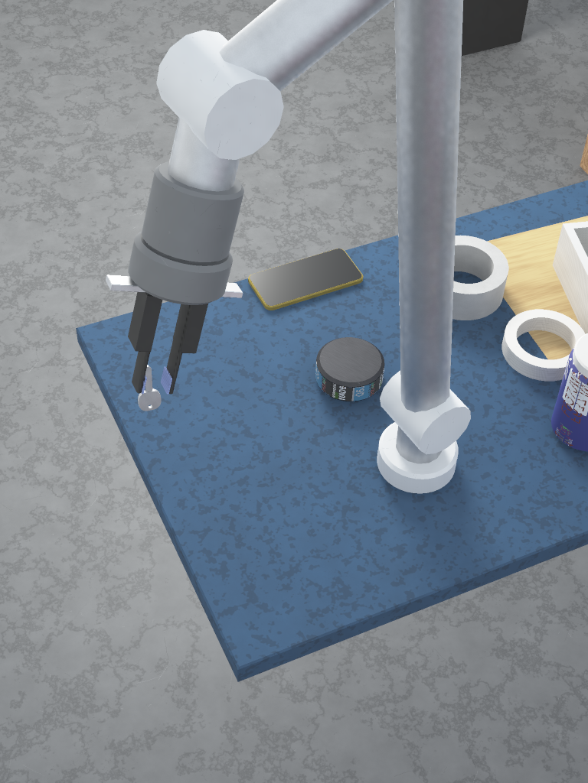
Prompt: Depth of the key at column 149, row 394 from the viewer? Use centimetres.
Response: 110

Prompt: Which is closer to where the photo was taken from, pixel column 232, row 248 or the phone at column 305, row 279?
Response: phone at column 305, row 279

Prompt: From this vantage point, how far off is pixel column 444, row 370? Use centimetres.
Response: 130

Prompt: Is the gap between the camera and the can at column 349, row 368 smaller than 62 cm? Answer yes or no.
Response: no

Prompt: Which would the camera see as farther away: pixel column 276, row 258 or pixel column 479, row 729?
Response: pixel column 276, row 258

Prompt: Camera distance of pixel column 535, row 324? Use centimetres.
Response: 161

